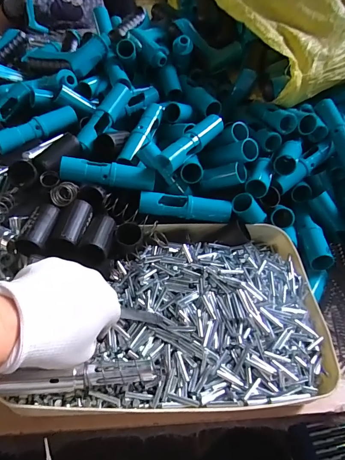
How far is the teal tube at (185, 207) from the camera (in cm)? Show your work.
Endpoints: (139, 201), (232, 212)
True size ≈ 12.3 cm
Size in pixels = √((232 − 139)² + (212 − 201)²) = 94 px
Focal length ≈ 330 px
Distance from the camera = focal length × true size ÷ size in pixels = 330 × 12.3 ÷ 94 = 43.2 cm
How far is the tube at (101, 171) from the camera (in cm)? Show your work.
Endpoints: (59, 168), (154, 179)
True size ≈ 12.4 cm
Size in pixels = √((154 − 59)² + (179 − 168)²) = 96 px
Distance from the camera = focal length × true size ÷ size in pixels = 330 × 12.4 ÷ 96 = 42.6 cm
